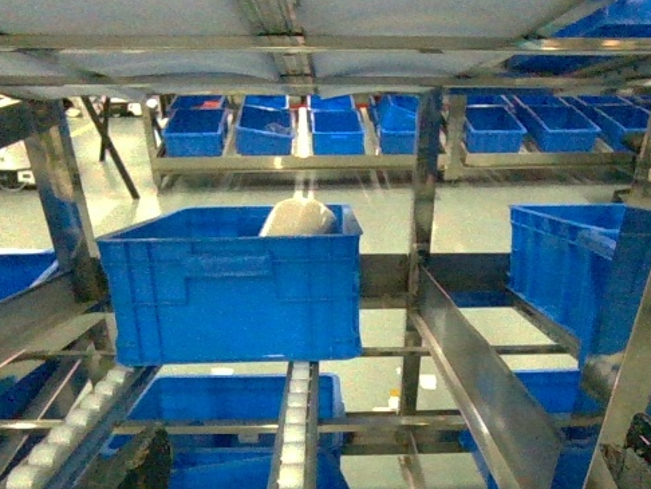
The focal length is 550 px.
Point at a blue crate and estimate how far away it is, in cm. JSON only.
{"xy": [287, 291], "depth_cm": 66.0}
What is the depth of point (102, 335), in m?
1.069
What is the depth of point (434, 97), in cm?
91.8
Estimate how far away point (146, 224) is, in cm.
82.2
